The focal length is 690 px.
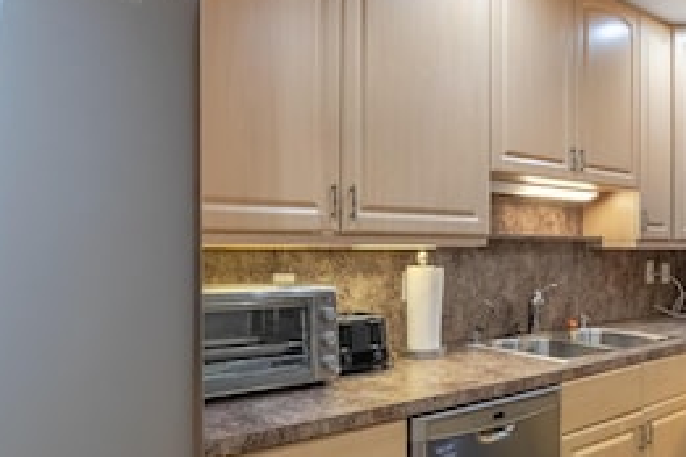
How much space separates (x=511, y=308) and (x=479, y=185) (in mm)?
801

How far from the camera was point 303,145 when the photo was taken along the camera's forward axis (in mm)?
1894

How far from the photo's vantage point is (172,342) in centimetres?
125

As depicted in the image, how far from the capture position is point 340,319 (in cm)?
207

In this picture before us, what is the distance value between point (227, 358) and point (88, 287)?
0.63 m

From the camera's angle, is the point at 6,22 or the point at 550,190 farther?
the point at 550,190

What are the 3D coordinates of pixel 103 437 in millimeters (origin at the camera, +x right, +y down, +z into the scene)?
(-361, 334, 1179)

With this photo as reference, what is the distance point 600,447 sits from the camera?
2.21m

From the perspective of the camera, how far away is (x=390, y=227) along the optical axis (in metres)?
2.05

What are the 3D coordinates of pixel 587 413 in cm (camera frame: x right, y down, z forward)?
(82, 62, 215)

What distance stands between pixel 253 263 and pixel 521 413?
90cm

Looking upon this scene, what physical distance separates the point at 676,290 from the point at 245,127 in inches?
108

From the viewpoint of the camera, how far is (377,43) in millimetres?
2041

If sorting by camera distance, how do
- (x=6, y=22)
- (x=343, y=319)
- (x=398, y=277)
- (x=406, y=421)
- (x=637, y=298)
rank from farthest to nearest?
(x=637, y=298) > (x=398, y=277) > (x=343, y=319) > (x=406, y=421) > (x=6, y=22)

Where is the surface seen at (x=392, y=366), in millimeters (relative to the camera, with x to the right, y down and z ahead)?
(177, 440, 2177)

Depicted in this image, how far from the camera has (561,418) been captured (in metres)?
2.05

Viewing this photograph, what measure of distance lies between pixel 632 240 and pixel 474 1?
1331mm

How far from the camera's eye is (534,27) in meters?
2.46

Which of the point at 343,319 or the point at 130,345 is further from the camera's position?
the point at 343,319

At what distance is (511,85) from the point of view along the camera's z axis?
238 centimetres

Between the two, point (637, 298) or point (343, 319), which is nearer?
point (343, 319)

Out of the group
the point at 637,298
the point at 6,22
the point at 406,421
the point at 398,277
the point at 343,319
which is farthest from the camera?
the point at 637,298

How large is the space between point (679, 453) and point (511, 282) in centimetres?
97
